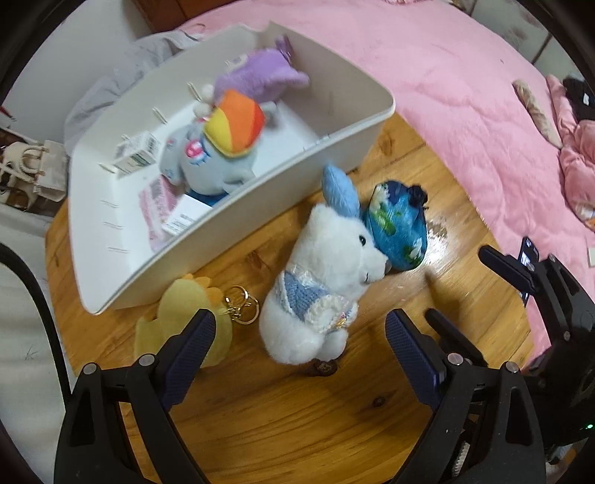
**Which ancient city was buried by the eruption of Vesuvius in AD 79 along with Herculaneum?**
Pompeii

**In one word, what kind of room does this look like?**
Bedroom

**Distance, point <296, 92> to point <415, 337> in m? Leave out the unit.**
0.250

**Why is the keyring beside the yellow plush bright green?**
It isn't green; it's gold-coloured.

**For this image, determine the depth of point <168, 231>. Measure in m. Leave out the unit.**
0.167

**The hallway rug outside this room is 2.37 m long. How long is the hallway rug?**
The hallway rug is 2.37 m long.

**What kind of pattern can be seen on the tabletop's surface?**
Wood grain with dark knots

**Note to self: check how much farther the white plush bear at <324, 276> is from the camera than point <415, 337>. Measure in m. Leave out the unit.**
0.053

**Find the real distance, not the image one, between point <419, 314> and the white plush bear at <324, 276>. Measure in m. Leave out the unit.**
0.104

